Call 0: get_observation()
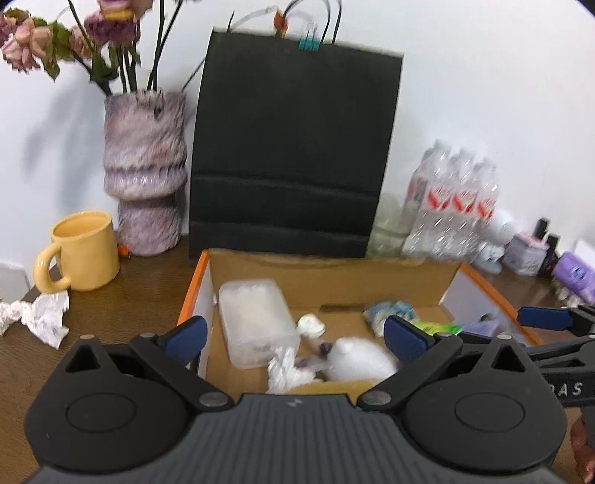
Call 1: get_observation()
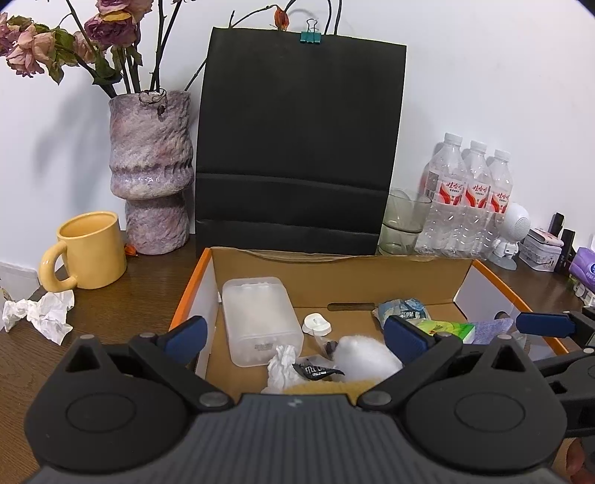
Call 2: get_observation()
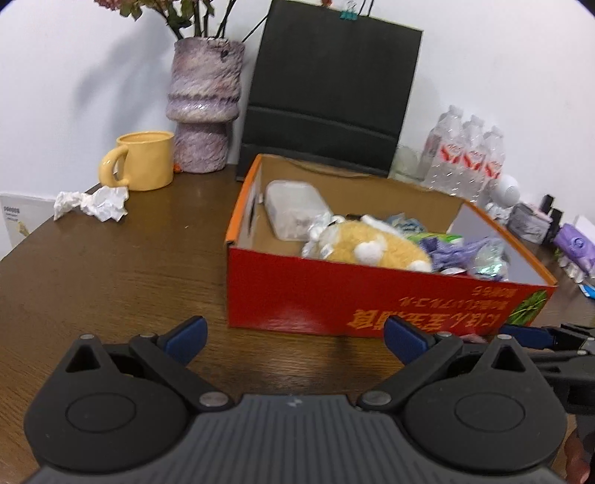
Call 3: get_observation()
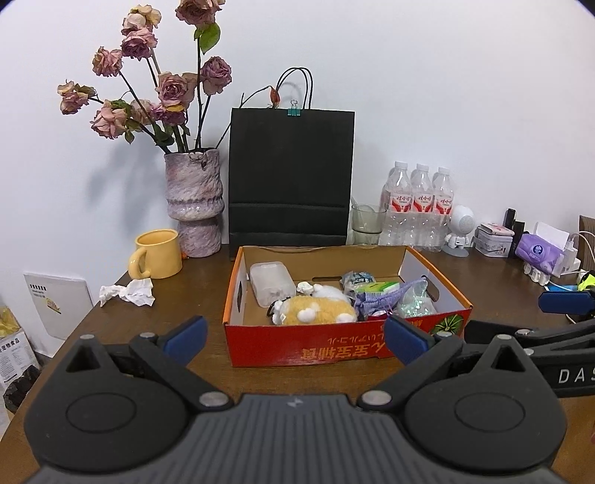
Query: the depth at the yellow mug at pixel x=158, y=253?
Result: 49.9 centimeters
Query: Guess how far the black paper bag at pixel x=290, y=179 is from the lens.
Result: 55.8 centimeters
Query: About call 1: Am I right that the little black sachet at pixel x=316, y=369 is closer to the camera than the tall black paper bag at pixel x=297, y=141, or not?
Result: Yes
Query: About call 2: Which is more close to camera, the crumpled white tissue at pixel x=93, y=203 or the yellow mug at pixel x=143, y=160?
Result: The crumpled white tissue
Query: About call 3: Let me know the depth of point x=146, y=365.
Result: 7.1 centimeters
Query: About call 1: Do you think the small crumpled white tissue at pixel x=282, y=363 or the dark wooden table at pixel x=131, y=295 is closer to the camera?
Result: The small crumpled white tissue
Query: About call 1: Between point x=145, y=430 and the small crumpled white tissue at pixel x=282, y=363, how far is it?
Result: 14.7 centimeters
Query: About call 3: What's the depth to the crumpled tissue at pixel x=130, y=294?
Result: 43.5 centimeters
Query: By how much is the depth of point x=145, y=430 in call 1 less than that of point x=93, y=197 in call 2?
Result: 24.6 centimeters
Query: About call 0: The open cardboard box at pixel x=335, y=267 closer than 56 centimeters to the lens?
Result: Yes
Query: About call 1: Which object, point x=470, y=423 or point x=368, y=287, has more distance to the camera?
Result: Point x=368, y=287
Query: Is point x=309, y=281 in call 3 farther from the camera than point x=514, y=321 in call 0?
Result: Yes
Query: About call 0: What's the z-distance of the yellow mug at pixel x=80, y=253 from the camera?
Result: 26.4 centimeters
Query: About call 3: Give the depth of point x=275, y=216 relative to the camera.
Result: 58.3 centimeters
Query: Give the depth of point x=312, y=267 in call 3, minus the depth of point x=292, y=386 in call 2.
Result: 36.3 centimeters
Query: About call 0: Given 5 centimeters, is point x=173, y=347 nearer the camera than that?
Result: No
